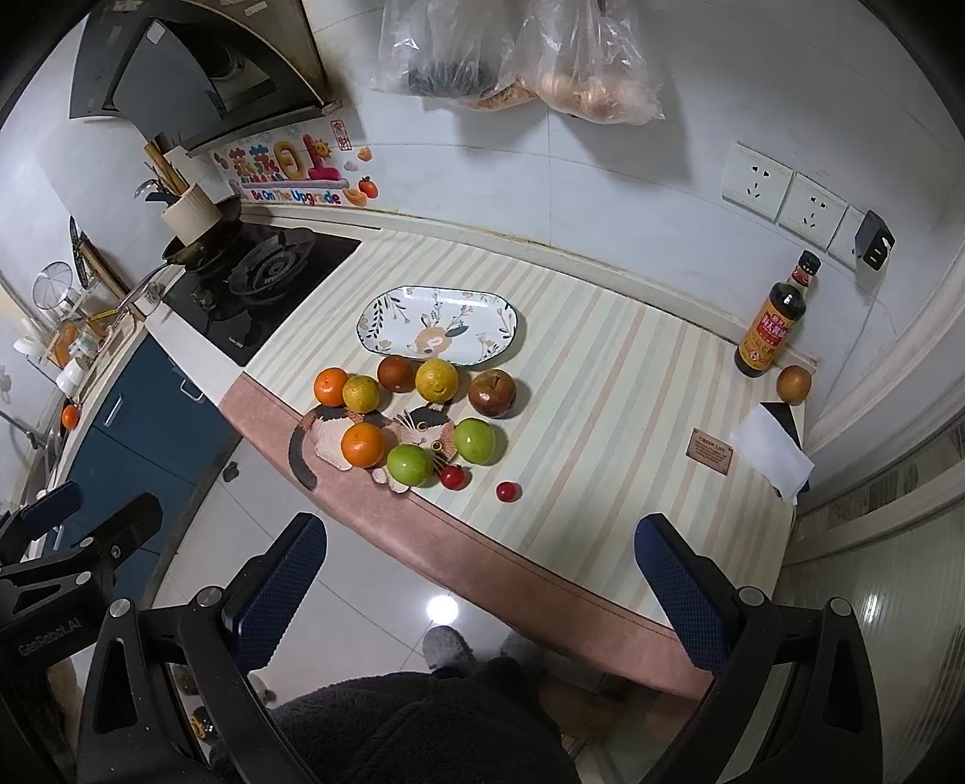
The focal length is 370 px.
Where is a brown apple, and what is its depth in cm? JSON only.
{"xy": [492, 392], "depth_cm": 49.2}
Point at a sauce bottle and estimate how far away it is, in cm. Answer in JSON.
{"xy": [774, 319], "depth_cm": 40.1}
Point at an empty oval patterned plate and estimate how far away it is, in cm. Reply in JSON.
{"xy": [439, 325], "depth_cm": 62.0}
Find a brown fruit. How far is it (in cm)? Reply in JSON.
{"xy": [792, 384], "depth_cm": 45.0}
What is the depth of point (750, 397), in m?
0.49
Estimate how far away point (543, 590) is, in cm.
41.2
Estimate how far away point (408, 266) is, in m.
0.72
